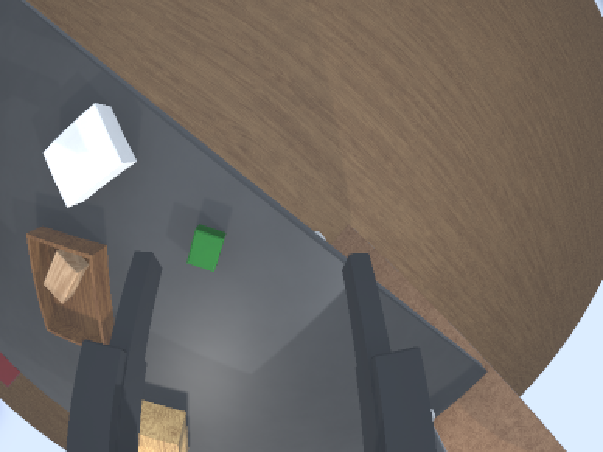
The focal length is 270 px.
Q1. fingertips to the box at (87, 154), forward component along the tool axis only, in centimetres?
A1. The box at (87, 154) is 7.4cm ahead.

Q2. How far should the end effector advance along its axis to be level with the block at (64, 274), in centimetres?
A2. Around 1.5cm to go.

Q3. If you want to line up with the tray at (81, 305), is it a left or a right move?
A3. The tray at (81, 305)? left.

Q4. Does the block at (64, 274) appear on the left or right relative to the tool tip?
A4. It's left for the block at (64, 274).

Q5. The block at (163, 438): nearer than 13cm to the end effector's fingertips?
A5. no

